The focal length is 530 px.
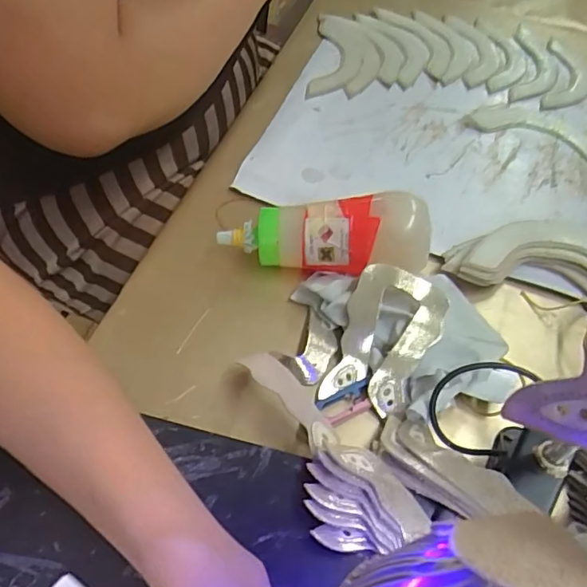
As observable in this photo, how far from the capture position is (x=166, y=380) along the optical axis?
35.7 centimetres

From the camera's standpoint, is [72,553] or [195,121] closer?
[72,553]

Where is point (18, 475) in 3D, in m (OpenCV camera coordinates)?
(-0.151, 0.100, 0.289)

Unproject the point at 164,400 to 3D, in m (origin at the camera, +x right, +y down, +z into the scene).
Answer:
(-0.085, 0.071, 0.349)

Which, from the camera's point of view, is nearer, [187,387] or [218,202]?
[187,387]

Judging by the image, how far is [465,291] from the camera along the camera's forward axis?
1.362ft

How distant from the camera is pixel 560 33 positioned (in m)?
0.699

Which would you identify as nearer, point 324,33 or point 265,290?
point 265,290

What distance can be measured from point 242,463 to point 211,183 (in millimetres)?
262

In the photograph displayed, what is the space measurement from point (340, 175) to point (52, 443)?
347 mm

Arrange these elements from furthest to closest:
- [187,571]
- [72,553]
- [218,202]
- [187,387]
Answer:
[218,202] → [187,387] → [72,553] → [187,571]

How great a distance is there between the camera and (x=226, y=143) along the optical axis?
19.88 inches

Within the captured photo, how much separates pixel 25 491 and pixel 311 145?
36.7 cm

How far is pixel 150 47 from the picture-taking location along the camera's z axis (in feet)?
1.259

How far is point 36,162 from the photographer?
0.485 metres

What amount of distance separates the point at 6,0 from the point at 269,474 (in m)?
0.316

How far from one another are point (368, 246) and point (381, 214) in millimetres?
26

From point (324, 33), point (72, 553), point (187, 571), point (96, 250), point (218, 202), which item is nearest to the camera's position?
point (187, 571)

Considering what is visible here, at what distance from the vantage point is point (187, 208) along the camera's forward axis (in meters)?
0.452

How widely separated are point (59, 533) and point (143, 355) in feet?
0.405

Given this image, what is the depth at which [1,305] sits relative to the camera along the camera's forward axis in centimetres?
25.8

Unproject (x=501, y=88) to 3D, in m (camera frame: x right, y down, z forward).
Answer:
(0.237, -0.233, 0.600)

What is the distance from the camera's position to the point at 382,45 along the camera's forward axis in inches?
24.70
